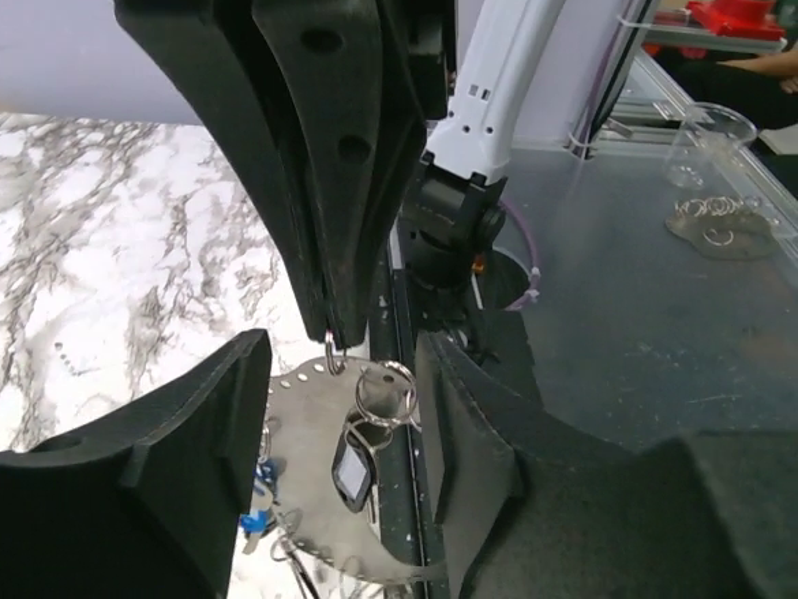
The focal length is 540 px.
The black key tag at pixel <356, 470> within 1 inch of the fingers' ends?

Nope.

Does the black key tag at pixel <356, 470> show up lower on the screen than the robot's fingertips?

Yep.

